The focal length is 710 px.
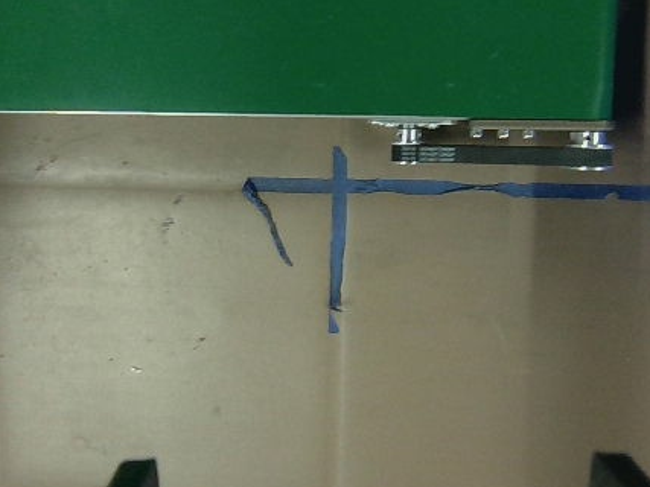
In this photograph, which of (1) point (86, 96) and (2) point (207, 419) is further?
(2) point (207, 419)

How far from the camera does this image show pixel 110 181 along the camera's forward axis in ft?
1.572

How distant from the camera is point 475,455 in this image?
0.493 metres

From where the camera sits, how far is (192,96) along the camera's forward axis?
15.62 inches

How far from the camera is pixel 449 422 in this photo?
1.610 ft

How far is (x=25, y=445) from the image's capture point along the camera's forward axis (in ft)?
1.681

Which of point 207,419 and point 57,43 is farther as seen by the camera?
point 207,419

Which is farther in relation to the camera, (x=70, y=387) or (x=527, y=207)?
(x=70, y=387)

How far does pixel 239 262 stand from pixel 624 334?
26.2cm

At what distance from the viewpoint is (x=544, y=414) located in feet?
1.593

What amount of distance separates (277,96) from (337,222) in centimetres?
11.1

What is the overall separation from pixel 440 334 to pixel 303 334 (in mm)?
93

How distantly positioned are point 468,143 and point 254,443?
25.6cm

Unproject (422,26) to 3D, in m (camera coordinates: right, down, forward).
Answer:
(0.054, -0.120, 0.386)

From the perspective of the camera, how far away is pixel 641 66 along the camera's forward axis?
17.50 inches

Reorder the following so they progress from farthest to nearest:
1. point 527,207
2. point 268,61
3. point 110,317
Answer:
point 110,317
point 527,207
point 268,61

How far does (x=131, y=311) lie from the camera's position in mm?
493

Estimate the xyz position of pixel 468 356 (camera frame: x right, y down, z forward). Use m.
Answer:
(0.097, 0.077, 0.483)

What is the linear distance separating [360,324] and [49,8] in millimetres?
276

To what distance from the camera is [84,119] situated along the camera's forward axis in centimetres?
47.3

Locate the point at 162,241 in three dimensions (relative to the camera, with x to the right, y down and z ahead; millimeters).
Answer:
(-112, -2, 483)

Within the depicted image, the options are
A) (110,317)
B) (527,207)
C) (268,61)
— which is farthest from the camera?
(110,317)

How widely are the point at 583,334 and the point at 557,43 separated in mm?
199
